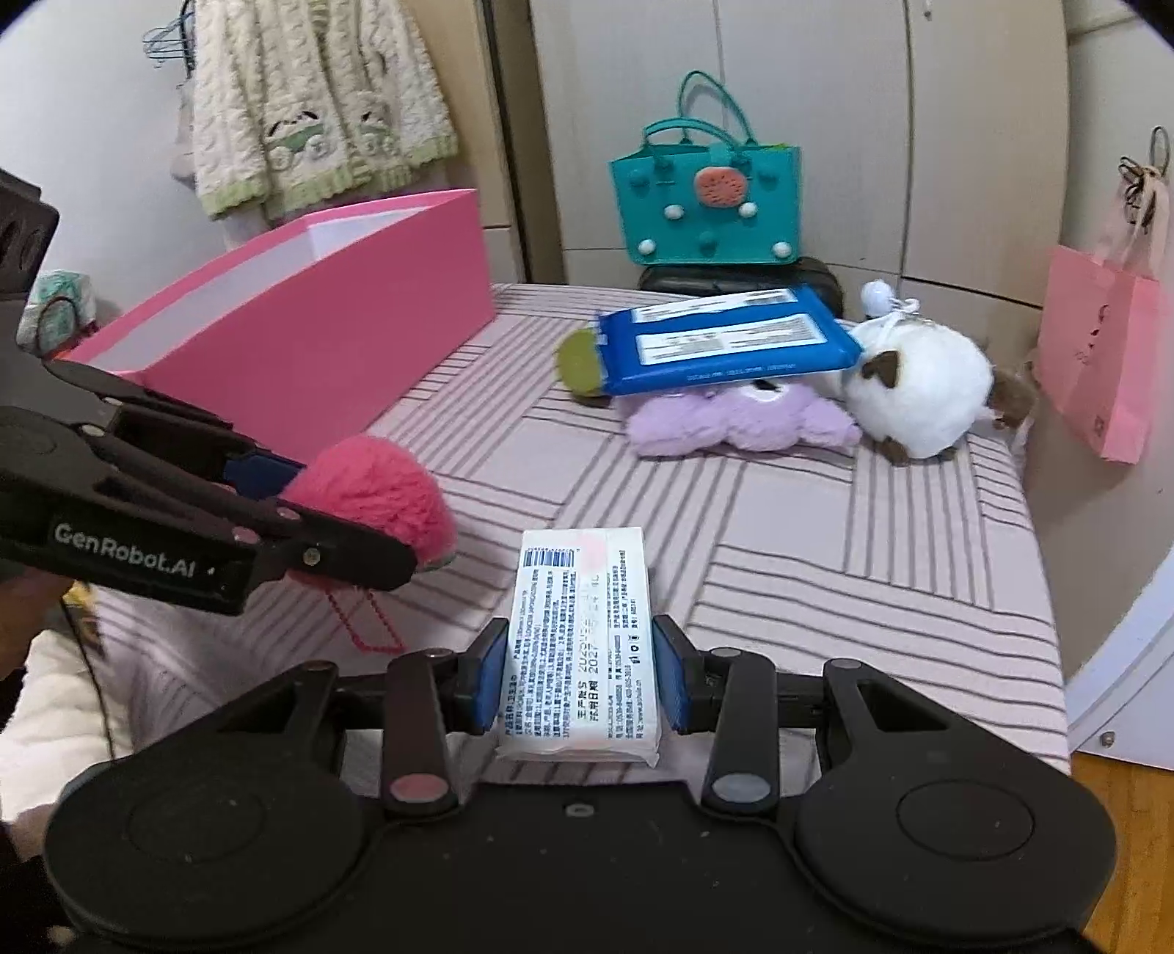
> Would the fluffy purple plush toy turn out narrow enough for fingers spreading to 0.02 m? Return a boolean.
false
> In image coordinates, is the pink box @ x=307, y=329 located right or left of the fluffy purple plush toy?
left
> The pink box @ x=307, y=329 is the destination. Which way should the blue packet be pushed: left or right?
left
